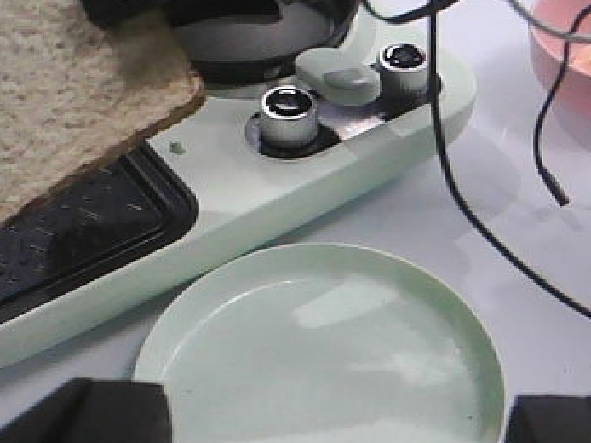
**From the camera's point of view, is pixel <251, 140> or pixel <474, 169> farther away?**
Pixel <474, 169>

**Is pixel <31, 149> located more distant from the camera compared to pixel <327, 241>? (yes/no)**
No

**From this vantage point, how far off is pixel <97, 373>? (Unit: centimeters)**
44.2 cm

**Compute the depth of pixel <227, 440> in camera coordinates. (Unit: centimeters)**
40.6 cm

